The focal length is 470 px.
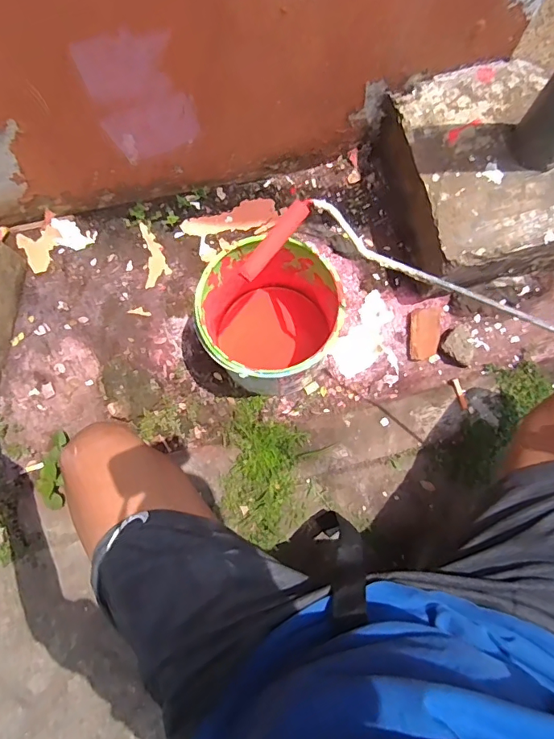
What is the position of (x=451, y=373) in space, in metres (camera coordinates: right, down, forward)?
(0.276, 0.007, 0.746)

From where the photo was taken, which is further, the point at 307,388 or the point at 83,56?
the point at 307,388

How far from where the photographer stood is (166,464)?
1.836ft

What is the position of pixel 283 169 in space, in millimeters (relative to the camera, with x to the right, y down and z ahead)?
(12, -344, 811)

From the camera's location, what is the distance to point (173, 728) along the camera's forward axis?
0.420m

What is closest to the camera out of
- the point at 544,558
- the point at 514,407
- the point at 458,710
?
the point at 458,710

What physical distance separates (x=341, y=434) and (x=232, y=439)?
167 mm

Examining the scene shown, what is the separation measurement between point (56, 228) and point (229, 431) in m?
0.465

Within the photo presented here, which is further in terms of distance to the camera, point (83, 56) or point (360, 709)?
point (83, 56)

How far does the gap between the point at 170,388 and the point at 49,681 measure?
17.36 inches

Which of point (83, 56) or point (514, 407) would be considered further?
point (514, 407)

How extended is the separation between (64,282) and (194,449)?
14.36 inches

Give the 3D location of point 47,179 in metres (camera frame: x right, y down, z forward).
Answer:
(-0.350, -0.289, 0.719)

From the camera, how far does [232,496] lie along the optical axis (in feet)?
2.307

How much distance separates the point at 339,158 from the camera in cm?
80.5

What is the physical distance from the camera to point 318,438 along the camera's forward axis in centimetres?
71.5

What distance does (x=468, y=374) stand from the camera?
2.430 feet

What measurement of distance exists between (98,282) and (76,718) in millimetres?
646

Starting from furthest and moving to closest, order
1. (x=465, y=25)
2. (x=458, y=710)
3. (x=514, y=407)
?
(x=514, y=407), (x=465, y=25), (x=458, y=710)

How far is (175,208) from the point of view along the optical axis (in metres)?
0.808

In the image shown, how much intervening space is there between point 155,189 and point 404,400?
1.746ft

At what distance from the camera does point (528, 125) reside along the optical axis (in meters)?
0.608

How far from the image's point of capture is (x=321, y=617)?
0.445 m
